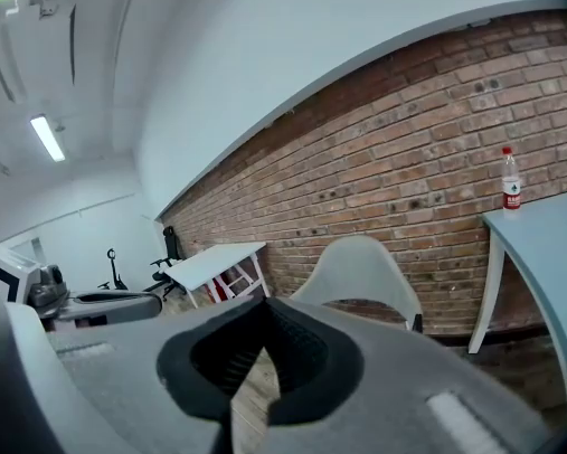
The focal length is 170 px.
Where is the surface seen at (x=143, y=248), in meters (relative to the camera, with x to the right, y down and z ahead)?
(-2.864, 0.509, 2.804)

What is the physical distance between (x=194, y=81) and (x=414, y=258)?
1.71m

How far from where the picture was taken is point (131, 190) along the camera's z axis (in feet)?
8.80

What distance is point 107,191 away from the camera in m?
2.33

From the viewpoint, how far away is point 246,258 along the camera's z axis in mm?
1344

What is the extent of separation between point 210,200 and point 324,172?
1142 mm

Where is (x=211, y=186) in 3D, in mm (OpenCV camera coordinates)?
(-643, -367, 1404)

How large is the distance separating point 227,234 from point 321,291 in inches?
41.97

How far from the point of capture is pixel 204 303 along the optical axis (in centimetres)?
207.9

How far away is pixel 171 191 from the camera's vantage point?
1.72 meters

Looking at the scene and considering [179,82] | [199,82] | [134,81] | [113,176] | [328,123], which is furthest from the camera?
[113,176]

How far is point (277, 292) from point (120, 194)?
12.167ft

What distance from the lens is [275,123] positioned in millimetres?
824

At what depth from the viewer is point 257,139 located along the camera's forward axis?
0.93 meters

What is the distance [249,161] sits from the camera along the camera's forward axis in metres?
1.04

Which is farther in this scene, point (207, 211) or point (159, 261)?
point (159, 261)

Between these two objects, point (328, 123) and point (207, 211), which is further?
point (207, 211)

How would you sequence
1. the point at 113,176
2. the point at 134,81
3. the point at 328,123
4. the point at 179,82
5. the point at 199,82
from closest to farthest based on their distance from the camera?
the point at 328,123
the point at 199,82
the point at 179,82
the point at 134,81
the point at 113,176

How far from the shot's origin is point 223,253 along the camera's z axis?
1298 mm

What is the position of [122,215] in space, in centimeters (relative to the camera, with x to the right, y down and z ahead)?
(-325.6, -18.2, 253.7)

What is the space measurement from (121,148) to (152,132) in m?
1.89

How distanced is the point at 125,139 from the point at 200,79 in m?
2.93

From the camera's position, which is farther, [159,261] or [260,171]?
[159,261]
